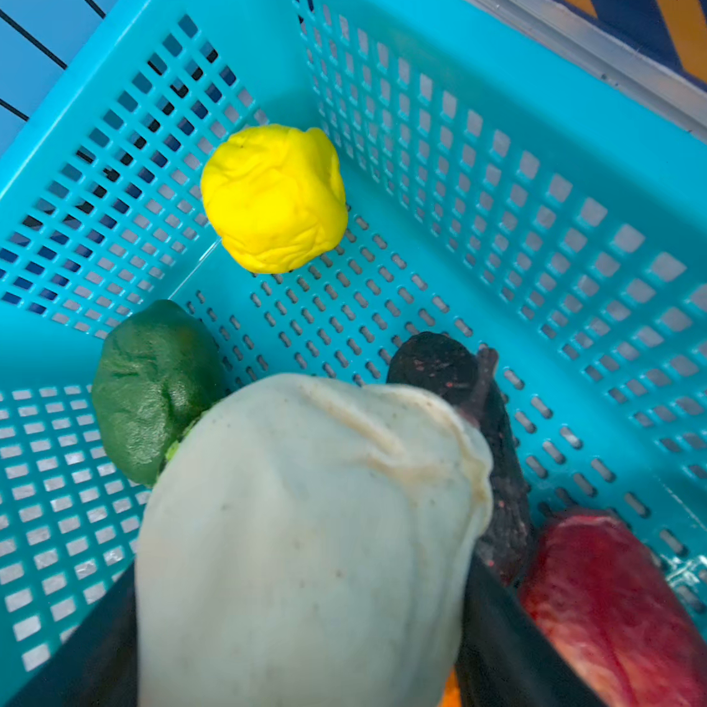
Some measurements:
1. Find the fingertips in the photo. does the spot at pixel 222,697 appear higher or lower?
lower
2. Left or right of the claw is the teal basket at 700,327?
right
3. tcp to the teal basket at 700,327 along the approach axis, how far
around 3.3 cm
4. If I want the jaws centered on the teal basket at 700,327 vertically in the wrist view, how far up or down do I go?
4.1 cm up
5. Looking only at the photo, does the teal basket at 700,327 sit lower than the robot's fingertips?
no
